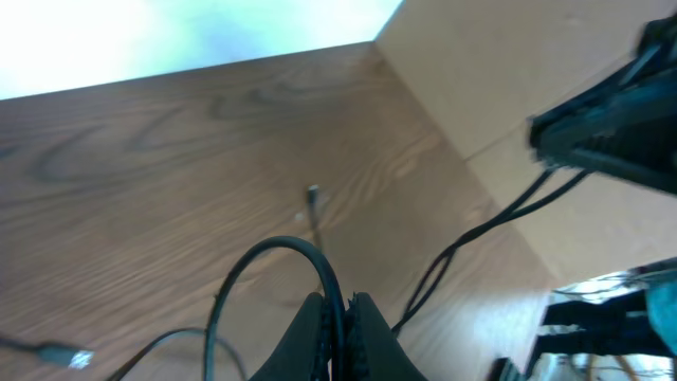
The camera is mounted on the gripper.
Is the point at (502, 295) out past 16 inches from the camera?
Yep

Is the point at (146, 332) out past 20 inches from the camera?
Nope

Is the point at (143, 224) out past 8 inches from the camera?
Yep

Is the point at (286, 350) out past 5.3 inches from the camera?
Nope

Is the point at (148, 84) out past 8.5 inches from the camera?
Yep

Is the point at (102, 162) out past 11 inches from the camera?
Yep

